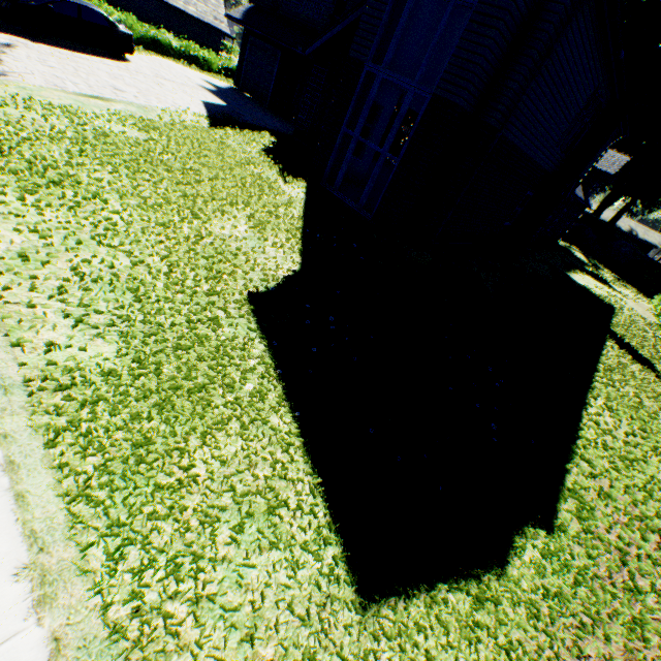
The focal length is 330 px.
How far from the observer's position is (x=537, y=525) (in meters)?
4.41

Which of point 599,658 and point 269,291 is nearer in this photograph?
point 599,658

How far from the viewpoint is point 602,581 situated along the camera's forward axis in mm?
3980

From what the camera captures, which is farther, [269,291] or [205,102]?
[205,102]

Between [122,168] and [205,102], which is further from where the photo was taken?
[205,102]

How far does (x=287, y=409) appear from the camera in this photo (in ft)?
15.1

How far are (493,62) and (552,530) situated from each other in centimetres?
986

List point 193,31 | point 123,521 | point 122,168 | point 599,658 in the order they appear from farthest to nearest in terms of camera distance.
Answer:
point 193,31 > point 122,168 > point 599,658 > point 123,521

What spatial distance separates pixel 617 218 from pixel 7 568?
170 feet

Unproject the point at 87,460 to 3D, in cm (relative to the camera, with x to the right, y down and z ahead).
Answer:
(-241, 129, 328)

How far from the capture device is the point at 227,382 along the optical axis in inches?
180

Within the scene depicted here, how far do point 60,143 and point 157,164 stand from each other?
2.08 metres

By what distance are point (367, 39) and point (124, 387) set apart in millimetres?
11053

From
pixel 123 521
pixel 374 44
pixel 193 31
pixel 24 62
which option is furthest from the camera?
pixel 193 31

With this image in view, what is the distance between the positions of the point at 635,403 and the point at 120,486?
1044 cm

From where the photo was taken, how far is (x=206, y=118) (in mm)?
13117

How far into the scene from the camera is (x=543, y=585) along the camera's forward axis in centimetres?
385

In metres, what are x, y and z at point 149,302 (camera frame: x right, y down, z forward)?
(-2.84, -0.44, 5.17)

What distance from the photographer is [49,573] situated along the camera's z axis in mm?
2518

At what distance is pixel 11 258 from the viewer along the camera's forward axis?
4793 mm

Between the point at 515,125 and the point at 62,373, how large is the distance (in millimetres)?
12225

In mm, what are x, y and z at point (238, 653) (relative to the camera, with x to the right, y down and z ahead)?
(-747, 2609, 2672)

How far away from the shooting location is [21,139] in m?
7.53
